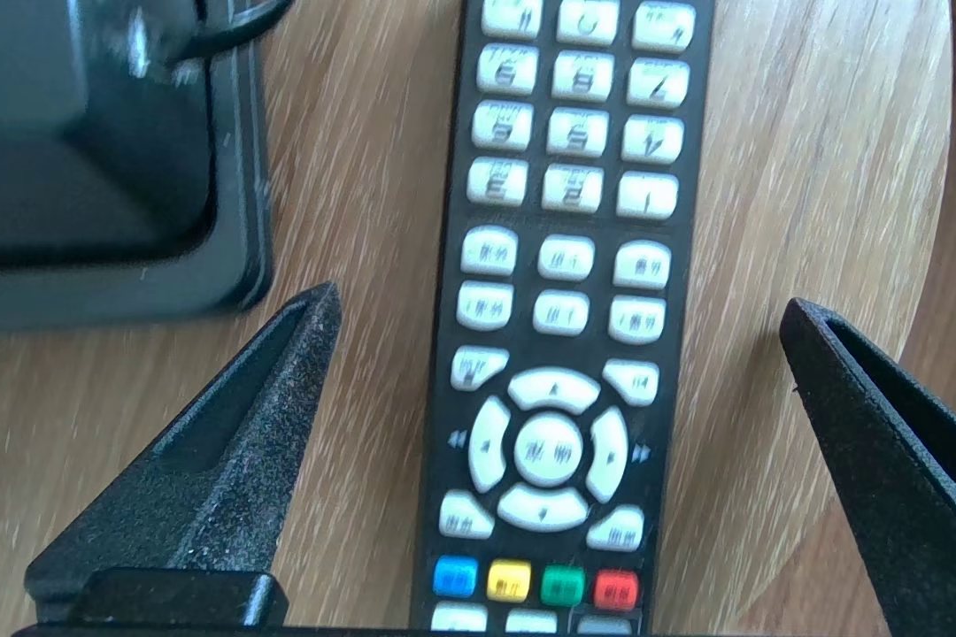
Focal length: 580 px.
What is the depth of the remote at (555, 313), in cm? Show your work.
Actual size ~ 4.8 cm
Endpoints: (437, 303), (682, 325)
Apparent size = sqrt((682 - 437)**2 + (325 - 303)**2) = 246 px
Distance from the camera = focal length * actual size / apparent size = 580 * 4.8 / 246 = 11.3 cm
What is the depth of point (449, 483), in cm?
11.1
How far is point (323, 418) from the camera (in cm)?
12.7
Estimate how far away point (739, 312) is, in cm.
12.7
